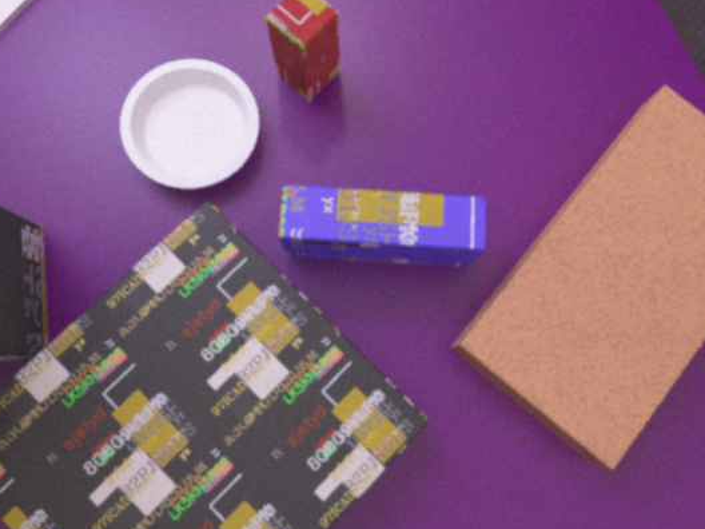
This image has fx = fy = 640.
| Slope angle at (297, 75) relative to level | 90 deg |
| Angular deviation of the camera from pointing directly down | 10 deg |
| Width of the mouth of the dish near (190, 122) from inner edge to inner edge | 57 mm |
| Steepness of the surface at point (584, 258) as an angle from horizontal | 0 deg |
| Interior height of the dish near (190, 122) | 10 mm |
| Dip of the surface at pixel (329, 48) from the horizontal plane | 90 deg |
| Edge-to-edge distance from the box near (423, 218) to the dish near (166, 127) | 30 mm |
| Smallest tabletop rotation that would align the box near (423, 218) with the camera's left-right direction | 3 deg |
